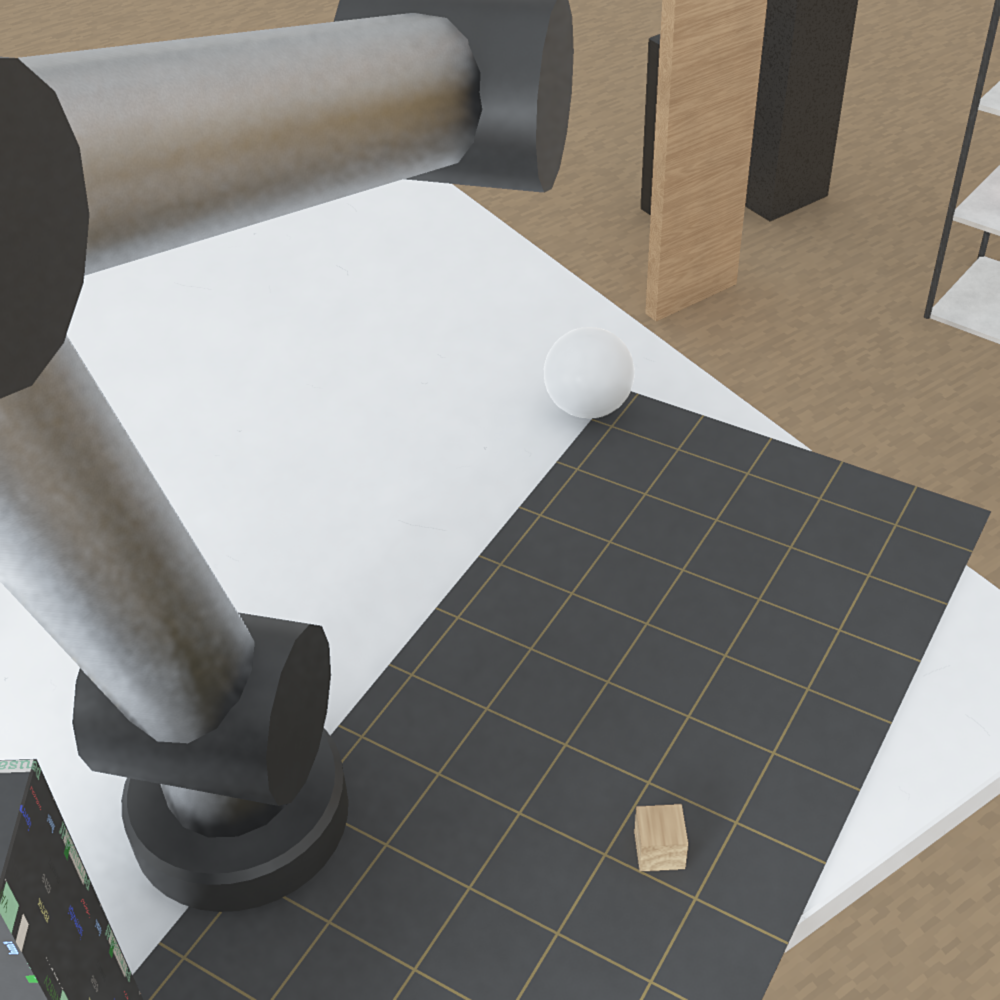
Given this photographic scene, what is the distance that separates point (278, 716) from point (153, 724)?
0.058 meters

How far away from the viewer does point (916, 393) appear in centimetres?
244.9

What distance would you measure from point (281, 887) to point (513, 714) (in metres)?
0.174

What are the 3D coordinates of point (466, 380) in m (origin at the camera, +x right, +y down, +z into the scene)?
(-0.026, -0.093, 1.052)

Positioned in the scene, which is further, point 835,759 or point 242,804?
point 835,759

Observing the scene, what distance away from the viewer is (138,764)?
0.661 m

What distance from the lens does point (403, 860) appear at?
0.742m

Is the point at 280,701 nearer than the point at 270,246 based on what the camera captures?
Yes

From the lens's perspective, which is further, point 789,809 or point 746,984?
point 789,809

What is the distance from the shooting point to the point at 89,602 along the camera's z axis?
516 mm

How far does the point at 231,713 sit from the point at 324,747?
0.410 feet

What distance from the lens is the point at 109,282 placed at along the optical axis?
1164mm

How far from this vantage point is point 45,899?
433mm

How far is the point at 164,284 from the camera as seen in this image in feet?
3.805

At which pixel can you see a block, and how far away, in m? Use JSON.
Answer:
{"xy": [661, 837], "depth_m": 0.720}

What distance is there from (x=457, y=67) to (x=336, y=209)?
0.662 metres

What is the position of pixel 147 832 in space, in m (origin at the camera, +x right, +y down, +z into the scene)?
(-0.187, 0.176, 0.719)

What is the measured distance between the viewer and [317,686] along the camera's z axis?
2.307 ft
